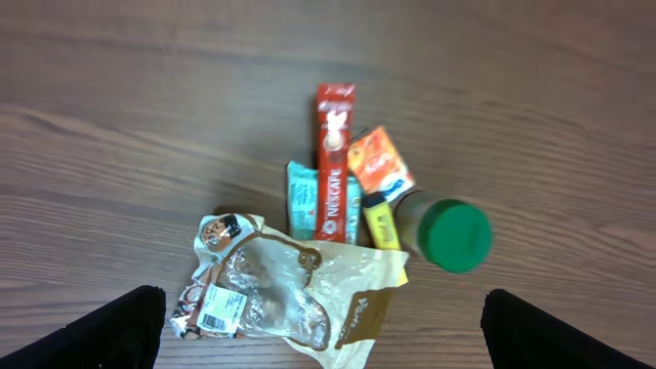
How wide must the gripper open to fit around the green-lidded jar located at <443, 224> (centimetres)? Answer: Around 6.1 centimetres.
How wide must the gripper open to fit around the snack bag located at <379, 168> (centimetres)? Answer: Around 4.9 centimetres.
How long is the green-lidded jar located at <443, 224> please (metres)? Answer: Around 0.099 metres.
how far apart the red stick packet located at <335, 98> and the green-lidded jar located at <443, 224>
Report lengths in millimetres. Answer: Around 150 millimetres.
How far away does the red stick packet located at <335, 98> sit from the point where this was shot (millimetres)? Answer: Around 304 millimetres.
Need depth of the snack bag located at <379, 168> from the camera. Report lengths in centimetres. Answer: Around 34.3 centimetres.
